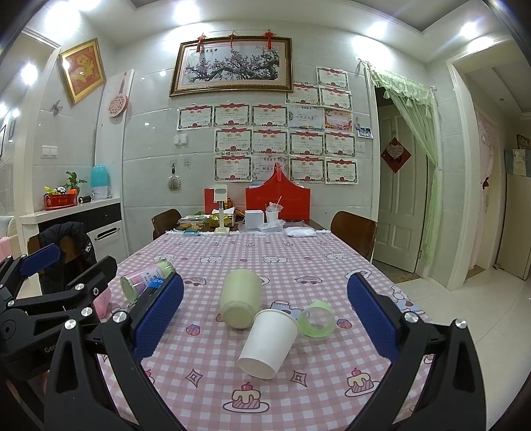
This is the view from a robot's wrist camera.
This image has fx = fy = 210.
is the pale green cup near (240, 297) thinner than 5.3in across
yes
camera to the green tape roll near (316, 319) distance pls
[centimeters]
roughly 31.0cm
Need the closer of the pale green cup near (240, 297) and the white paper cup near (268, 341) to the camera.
the white paper cup
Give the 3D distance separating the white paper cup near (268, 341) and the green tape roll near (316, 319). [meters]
roughly 0.115m
